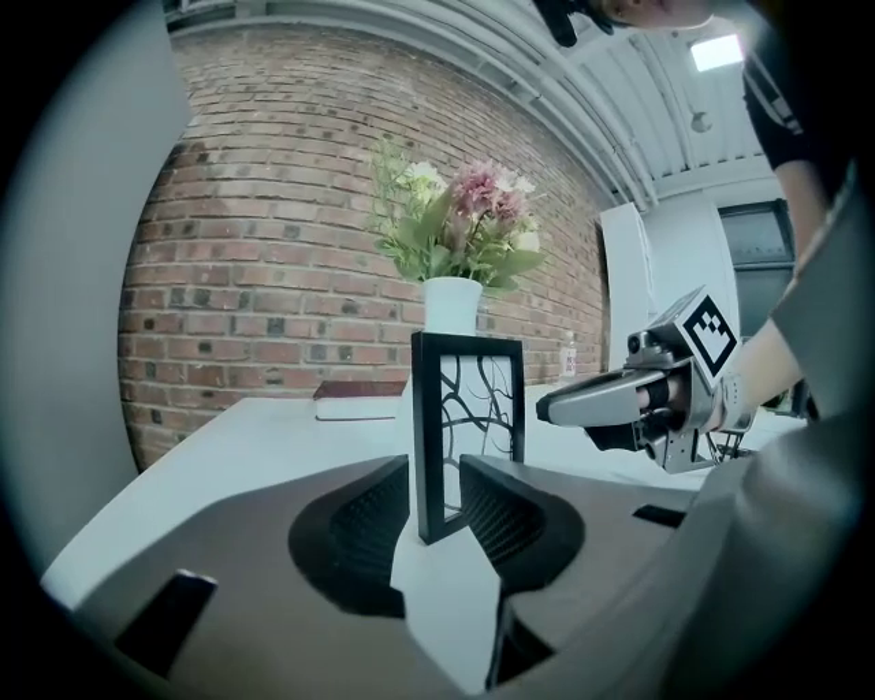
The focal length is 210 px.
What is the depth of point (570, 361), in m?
0.748
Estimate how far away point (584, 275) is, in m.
1.058
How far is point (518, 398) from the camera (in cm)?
18.2
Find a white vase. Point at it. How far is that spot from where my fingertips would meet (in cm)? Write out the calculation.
Where the fingertips would meet: at (451, 441), depth ~ 11.0 cm
White vase: at (450, 304), depth ~ 17.4 cm
Forward = object depth - fingertip depth = 17.4 - 11.0 = 6.4 cm
Right of the fingertips ~ 0.3 cm
Down from the fingertips ~ -9.0 cm
Straight-line distance = sqrt(forward**2 + right**2 + down**2) = sqrt(6.4**2 + 0.3**2 + (-9.0)**2) = 11.0 cm
